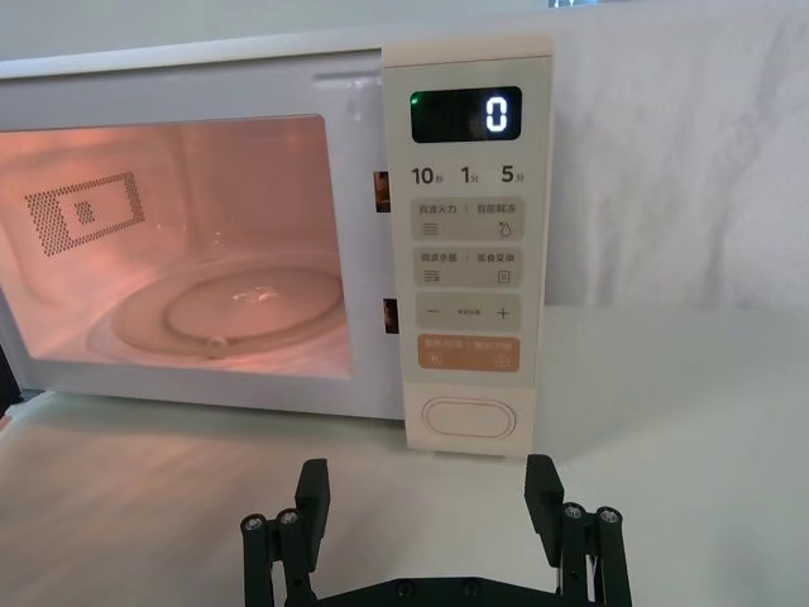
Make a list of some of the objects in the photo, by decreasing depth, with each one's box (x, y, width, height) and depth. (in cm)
1. glass turntable plate: [111, 258, 234, 101], 45.7 cm
2. white microwave oven: [0, 32, 552, 422], 22.5 cm

